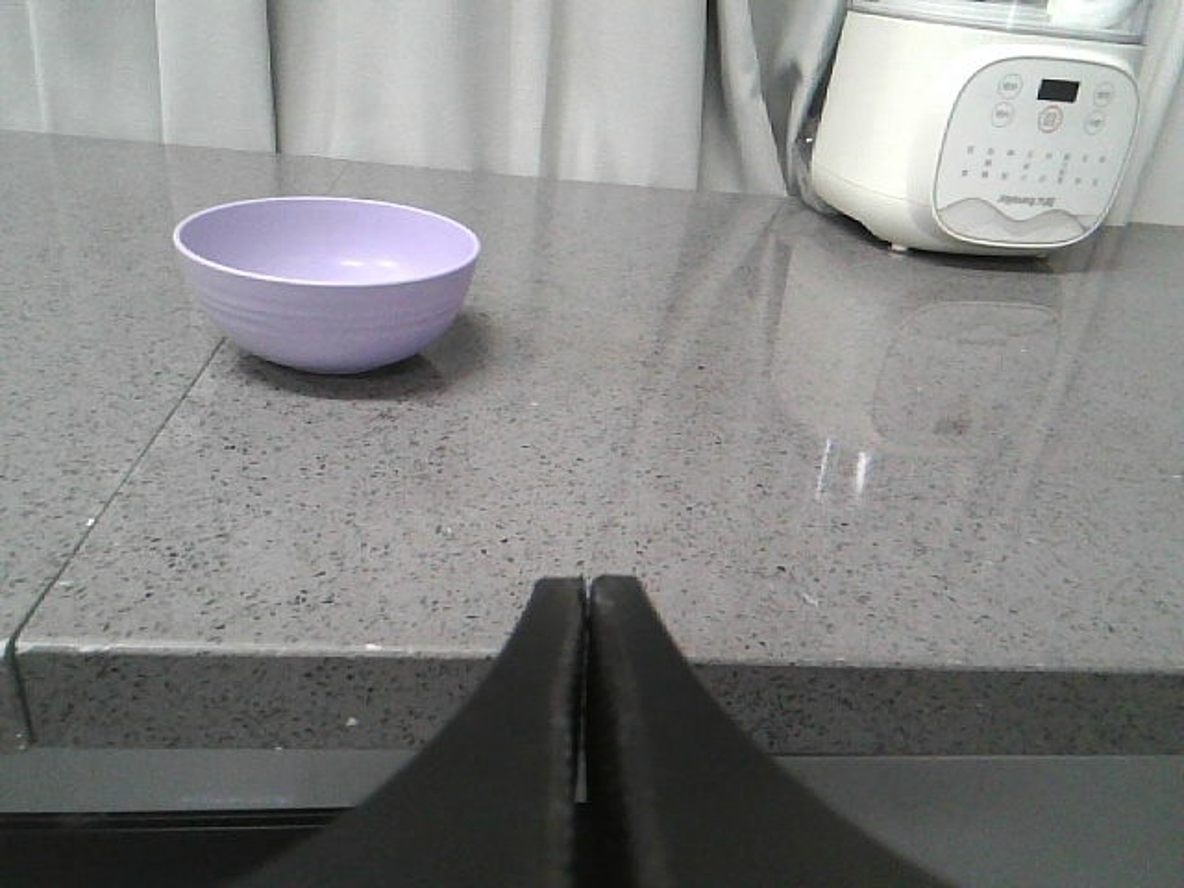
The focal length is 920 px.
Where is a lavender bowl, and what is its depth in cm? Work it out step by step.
Location: (322, 285)
Edges: (187, 277), (465, 293)
Span in pixels = √((465 − 187)² + (293 − 277)²) = 278 px
Physical span ≈ 11.6 cm
Depth = focal length × physical span ÷ span in pixels = 920 × 11.6 ÷ 278 = 38.4 cm
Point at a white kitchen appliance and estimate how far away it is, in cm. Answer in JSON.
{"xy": [975, 128], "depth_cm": 64.9}
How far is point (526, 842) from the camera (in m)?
0.06
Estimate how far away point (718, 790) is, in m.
0.07
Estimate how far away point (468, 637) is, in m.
0.28
